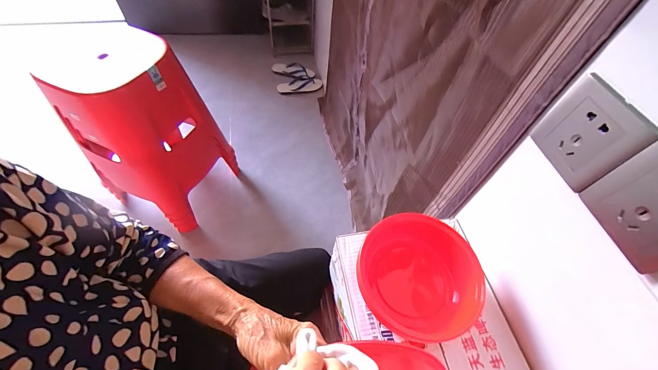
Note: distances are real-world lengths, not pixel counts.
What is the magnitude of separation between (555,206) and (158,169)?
105.3 centimetres

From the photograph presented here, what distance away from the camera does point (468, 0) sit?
0.40m

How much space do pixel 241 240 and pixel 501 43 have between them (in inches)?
39.41

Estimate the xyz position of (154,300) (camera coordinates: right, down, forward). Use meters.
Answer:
(-0.192, 0.127, 0.314)

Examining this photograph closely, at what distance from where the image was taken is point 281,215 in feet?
3.83

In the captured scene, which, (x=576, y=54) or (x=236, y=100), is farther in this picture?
(x=236, y=100)

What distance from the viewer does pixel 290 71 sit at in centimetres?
163.2

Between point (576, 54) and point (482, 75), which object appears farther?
point (482, 75)

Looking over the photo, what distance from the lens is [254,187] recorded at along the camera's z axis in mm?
1232

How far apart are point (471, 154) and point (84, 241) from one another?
50.2 cm

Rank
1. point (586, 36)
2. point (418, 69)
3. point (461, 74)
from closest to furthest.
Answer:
point (586, 36), point (461, 74), point (418, 69)

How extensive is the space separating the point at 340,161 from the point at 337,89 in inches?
15.13

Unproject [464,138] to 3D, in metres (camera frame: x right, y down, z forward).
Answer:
(0.224, -0.077, 0.471)

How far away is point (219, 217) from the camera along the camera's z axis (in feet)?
3.70

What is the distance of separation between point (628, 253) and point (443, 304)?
0.22m

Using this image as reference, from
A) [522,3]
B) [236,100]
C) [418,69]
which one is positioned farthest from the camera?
[236,100]

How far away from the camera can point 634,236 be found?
253 millimetres

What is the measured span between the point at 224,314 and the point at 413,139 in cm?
51.0

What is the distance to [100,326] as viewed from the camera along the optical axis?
0.809 ft

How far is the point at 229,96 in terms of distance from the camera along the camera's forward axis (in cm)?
155.7

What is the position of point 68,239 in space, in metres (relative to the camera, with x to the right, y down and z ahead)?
(-0.222, 0.047, 0.243)

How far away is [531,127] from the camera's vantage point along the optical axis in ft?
1.15

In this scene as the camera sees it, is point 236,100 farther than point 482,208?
Yes
